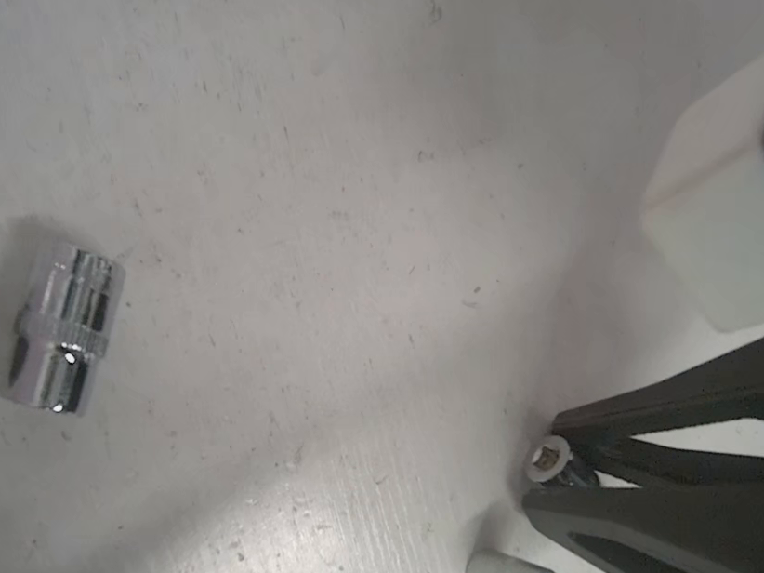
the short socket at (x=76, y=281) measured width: 16 mm
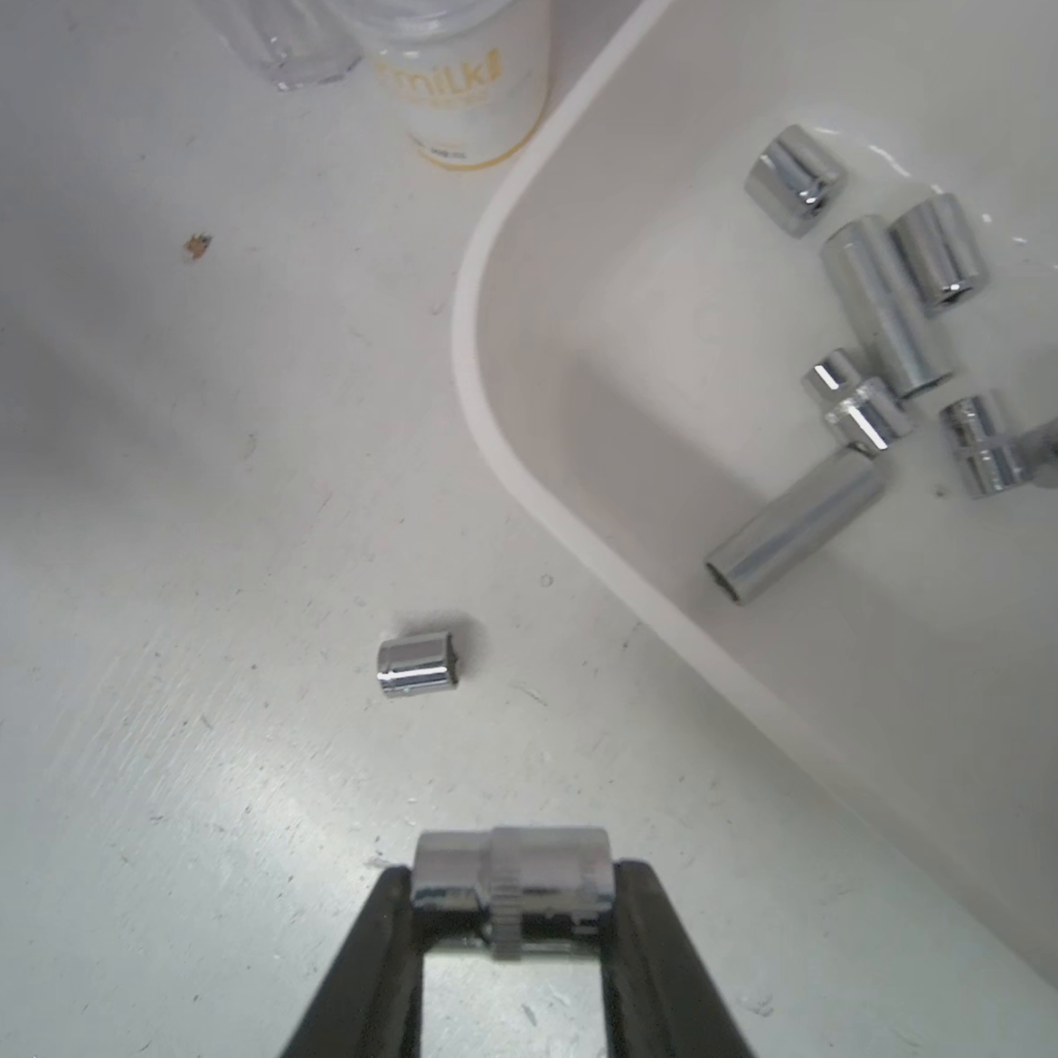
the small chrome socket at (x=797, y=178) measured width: 25 mm
